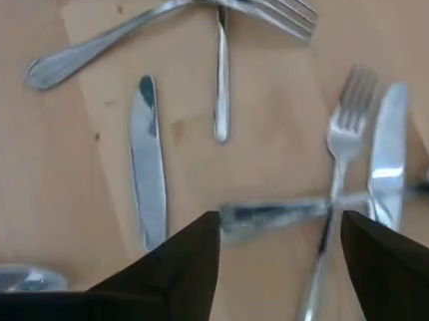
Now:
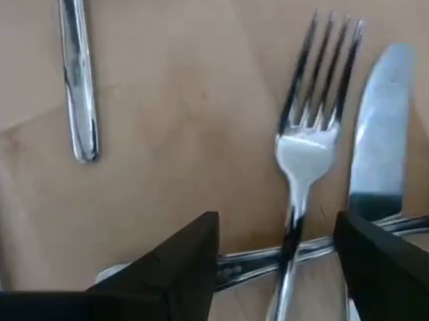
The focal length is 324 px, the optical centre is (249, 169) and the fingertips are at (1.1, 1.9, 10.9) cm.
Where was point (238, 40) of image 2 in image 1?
[309, 79]
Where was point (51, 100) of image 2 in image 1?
[204, 108]
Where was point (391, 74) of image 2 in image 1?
[395, 99]
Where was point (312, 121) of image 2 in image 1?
[348, 124]
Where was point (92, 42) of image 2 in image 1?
[230, 81]
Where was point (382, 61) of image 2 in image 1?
[389, 92]
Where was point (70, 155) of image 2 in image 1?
[211, 138]
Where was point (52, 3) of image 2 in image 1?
[211, 61]
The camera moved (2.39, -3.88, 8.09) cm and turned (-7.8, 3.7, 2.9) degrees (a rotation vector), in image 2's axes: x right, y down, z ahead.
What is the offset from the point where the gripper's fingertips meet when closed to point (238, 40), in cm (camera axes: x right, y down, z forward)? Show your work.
Same point in image 1: (309, 79)
Lens distortion: small
Corrected for the turn = (309, 79) rotated by (7.8, -3.7, -2.9) degrees = (284, 28)
Parallax in x = 284 − 238 = 46 px
Pixels from centre = 284 − 249 = 35 px
Depth = (focal length × move right − pixels from centre × move ahead) ÷ parallax = (324 × 2.39 − 35 × 8.09) ÷ 46 = (774.36 − 283.15) ÷ 46 = 491.21 ÷ 46 = 10.7 cm
Right of the camera = (x − centre x) × depth ÷ focal length = (238 − 249) × 10.7 ÷ 324 = -0.4 cm
Down from the camera = (y − centre y) × depth ÷ focal length = (40 − 169) × 10.7 ÷ 324 = -4.3 cm
Offset = (right, down, depth) − fingertips = (-0.4, -4.3, 10.7) − (1.1, 1.9, 10.9) = (-1.5, -6.2, -0.2) cm
Between the fingers? no
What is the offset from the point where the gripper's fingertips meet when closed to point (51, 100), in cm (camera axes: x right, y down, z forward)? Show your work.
Same point in image 1: (204, 108)
Lens distortion: small
Corrected for the turn = (204, 108) rotated by (7.8, -3.7, -2.9) degrees = (176, 63)
Parallax in x = 176 − 51 = 125 px
Pixels from centre = 176 − 249 = -73 px
Depth = (focal length × move right − pixels from centre × move ahead) ÷ parallax = (324 × 2.39 − (-73) × 8.09) ÷ 125 = (774.36 − (-590.57)) ÷ 125 = 1364.93 ÷ 125 = 10.9 cm
Right of the camera = (x − centre x) × depth ÷ focal length = (51 − 249) × 10.9 ÷ 324 = -6.7 cm
Down from the camera = (y − centre y) × depth ÷ focal length = (100 − 169) × 10.9 ÷ 324 = -2.3 cm
Offset = (right, down, depth) − fingertips = (-6.7, -2.3, 10.9) − (1.1, 1.9, 10.9) = (-7.8, -4.2, 0.0) cm
Between the fingers? no
